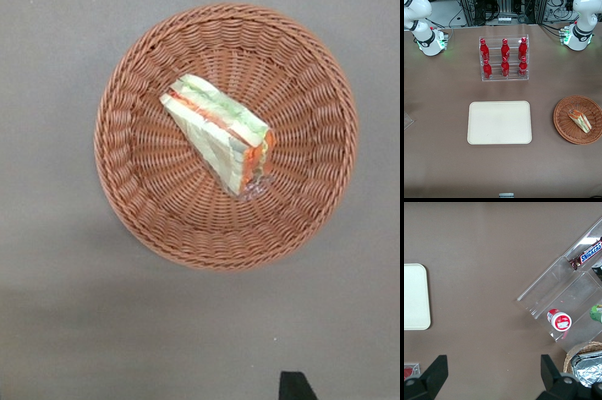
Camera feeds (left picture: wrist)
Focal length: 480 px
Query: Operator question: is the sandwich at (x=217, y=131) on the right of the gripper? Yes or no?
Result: yes
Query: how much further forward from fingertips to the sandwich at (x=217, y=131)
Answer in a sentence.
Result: Depth-wise, along the approach, the sandwich at (x=217, y=131) lies in front of the fingers by 328 mm.
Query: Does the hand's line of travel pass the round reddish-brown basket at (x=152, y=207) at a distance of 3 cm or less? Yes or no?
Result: yes
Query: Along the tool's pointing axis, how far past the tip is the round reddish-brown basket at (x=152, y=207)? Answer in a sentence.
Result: Moving straight along its axis, the tool tip reaches the level of the round reddish-brown basket at (x=152, y=207) after 419 mm.
